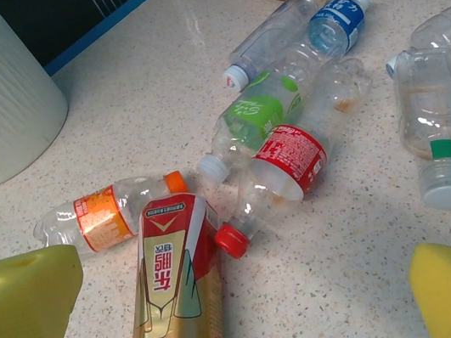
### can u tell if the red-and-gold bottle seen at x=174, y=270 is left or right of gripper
left

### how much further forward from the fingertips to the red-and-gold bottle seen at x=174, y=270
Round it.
12 centimeters

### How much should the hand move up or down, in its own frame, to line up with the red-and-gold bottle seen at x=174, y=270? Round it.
13 centimeters down

